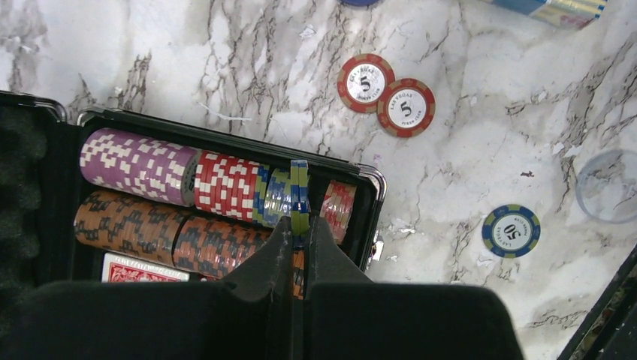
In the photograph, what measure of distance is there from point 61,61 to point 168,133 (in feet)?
0.38

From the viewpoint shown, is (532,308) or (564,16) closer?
(564,16)

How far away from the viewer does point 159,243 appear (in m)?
0.21

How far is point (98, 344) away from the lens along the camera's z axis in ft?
0.10

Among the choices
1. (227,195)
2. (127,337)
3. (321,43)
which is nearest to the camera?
(127,337)

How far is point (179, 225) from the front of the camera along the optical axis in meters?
0.21

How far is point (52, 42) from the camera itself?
0.24 metres

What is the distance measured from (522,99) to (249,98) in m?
0.19

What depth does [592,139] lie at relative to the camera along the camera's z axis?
8.70 inches

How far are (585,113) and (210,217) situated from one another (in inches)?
10.42

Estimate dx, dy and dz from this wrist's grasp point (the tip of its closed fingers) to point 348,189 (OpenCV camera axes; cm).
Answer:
(2.4, -1.5, 5.4)

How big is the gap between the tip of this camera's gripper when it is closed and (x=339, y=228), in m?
0.05

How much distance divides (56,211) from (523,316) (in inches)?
13.48

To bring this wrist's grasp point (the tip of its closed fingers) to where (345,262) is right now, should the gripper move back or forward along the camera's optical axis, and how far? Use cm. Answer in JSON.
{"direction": "back", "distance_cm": 5.8}

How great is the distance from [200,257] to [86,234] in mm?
78

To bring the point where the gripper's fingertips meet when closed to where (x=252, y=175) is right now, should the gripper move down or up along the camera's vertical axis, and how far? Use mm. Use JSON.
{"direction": "up", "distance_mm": 24}

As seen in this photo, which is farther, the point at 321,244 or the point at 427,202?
the point at 427,202

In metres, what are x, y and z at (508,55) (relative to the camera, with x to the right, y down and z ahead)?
(0.125, -0.086, 0.217)

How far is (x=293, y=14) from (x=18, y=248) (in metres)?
0.24

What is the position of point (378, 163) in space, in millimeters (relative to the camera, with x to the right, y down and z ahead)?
(41, -15, 235)

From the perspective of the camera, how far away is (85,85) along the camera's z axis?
243 mm

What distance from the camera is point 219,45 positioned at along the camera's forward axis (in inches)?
9.08

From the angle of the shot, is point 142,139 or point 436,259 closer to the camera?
point 142,139

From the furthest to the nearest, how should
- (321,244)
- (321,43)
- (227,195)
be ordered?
(321,43)
(227,195)
(321,244)

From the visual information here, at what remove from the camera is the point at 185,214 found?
21.8 centimetres

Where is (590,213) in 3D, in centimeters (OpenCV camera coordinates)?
(18.9, 2.1, 22.7)

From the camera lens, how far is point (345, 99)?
22.7 centimetres
